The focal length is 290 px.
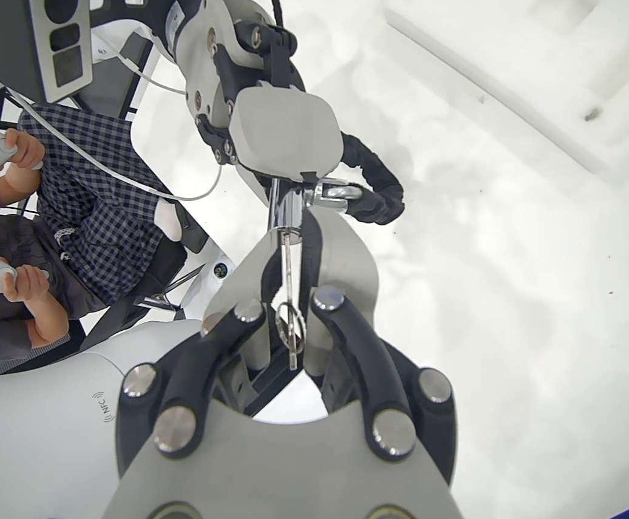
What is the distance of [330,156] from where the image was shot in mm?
139

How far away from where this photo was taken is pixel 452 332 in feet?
1.308

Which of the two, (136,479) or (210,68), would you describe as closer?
(136,479)

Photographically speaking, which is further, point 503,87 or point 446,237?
point 446,237

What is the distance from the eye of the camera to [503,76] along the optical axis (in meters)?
0.289

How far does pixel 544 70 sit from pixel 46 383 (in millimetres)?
641

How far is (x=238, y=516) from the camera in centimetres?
5.1

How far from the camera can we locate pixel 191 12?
149 mm

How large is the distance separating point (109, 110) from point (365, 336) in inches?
45.74

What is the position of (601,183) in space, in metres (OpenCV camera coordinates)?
(0.313, -0.081, 0.303)

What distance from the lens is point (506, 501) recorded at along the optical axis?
16.06 inches

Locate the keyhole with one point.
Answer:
[287, 231]

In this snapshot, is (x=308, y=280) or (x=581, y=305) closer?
(x=308, y=280)

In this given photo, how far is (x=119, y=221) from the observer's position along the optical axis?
0.683m

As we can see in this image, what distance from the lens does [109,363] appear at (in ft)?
1.229

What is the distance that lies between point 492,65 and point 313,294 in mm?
354

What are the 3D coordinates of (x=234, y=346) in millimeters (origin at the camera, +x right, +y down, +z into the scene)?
(-21, 23, 77)

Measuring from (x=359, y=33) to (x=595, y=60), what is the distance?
26.9 cm
